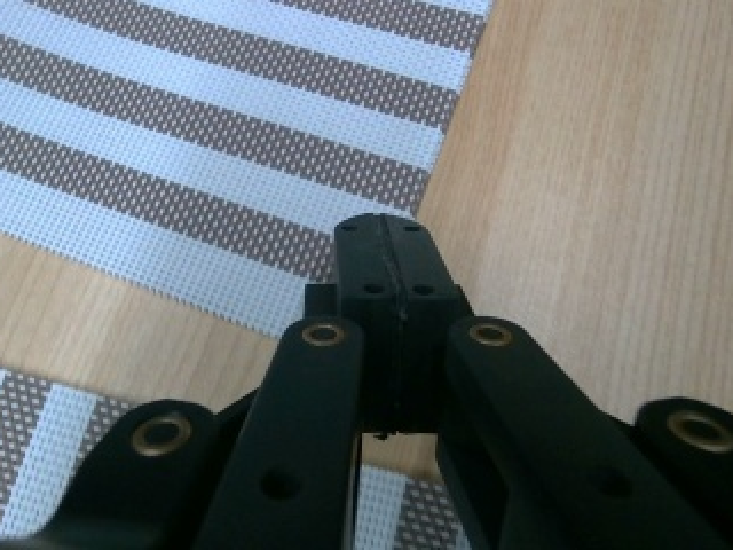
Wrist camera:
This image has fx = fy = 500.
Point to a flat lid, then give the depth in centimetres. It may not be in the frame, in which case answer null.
null
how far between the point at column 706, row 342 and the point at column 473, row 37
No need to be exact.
approx 9 centimetres
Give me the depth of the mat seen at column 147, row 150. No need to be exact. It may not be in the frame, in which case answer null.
12 centimetres or so.
